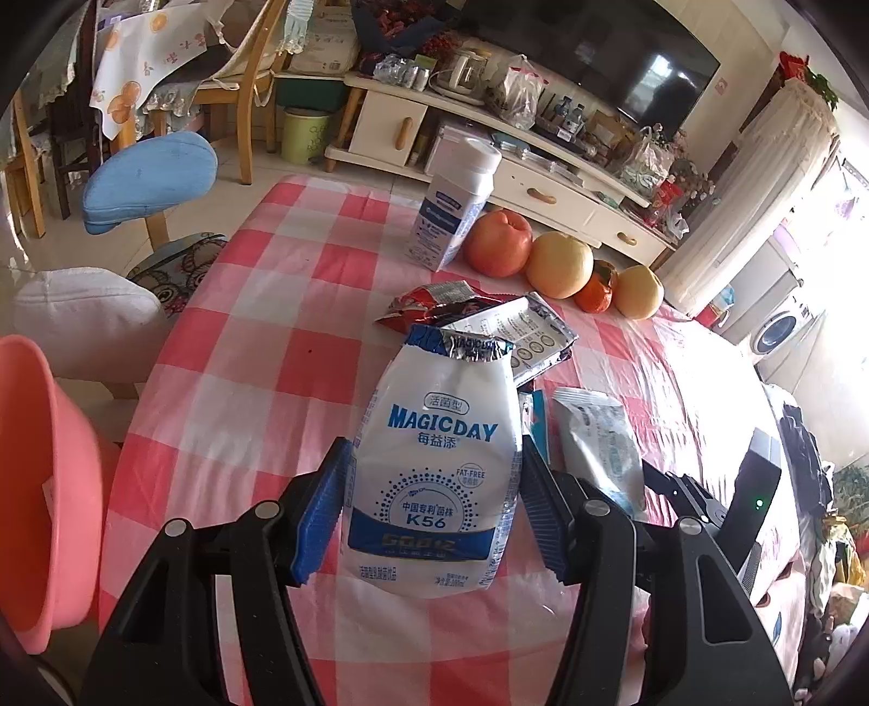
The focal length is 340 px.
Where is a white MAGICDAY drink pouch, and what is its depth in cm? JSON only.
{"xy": [434, 461], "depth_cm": 9.1}
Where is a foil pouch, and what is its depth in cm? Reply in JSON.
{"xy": [522, 332], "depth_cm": 24.0}
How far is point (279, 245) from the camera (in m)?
0.285
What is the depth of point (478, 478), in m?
0.091
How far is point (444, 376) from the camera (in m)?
0.097
